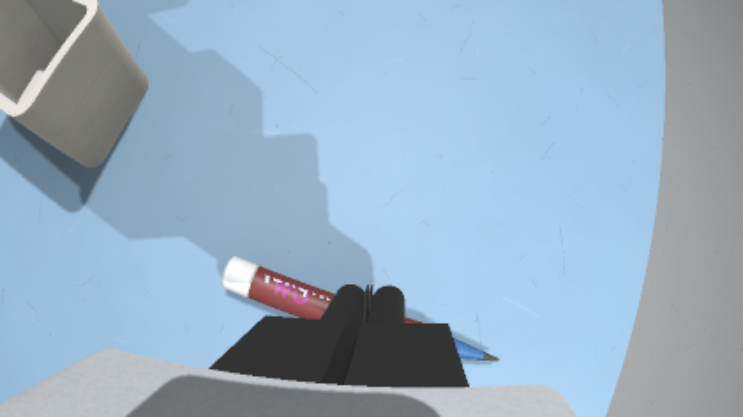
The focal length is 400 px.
How far do the fingertips need to slide left or right to match up with the bin at x=73, y=83 (inches)? Round it. Positive means right. -5
left/right + up/down from the gripper's centerline to the marker at x=299, y=297
In inches, please. Round it. Use signs: + is right and down. -1, 0
whats the distance to the point at x=502, y=32 from the gripper fingers
In inches, please. Round it. 7
